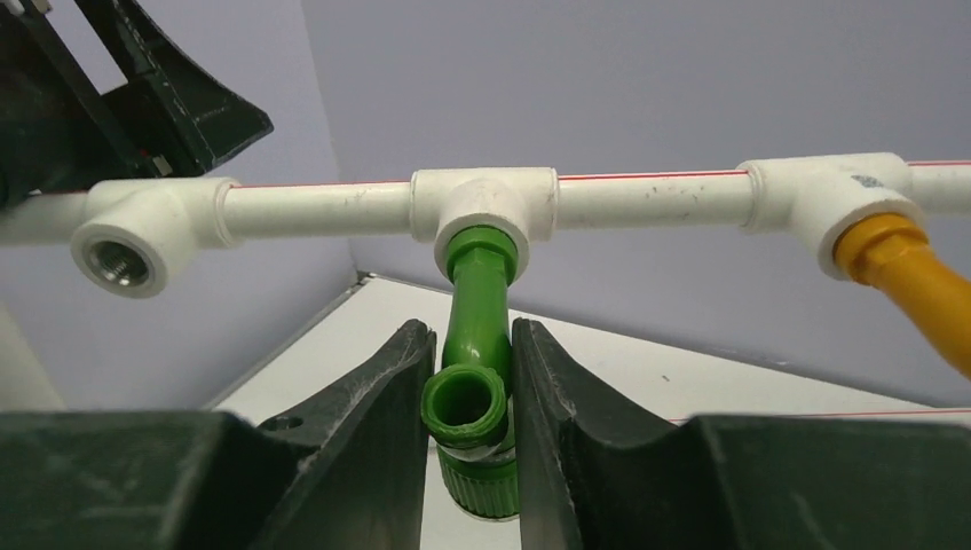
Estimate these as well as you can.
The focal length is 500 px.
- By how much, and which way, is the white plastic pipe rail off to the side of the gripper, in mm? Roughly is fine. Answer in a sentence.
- Centering the tool tip on the white plastic pipe rail calls for a sideways translation of 136 millimetres to the left.
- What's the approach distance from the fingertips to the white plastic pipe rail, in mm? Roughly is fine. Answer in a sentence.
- The white plastic pipe rail lies ahead of the gripper tips, along the gripper axis, by 59 millimetres.
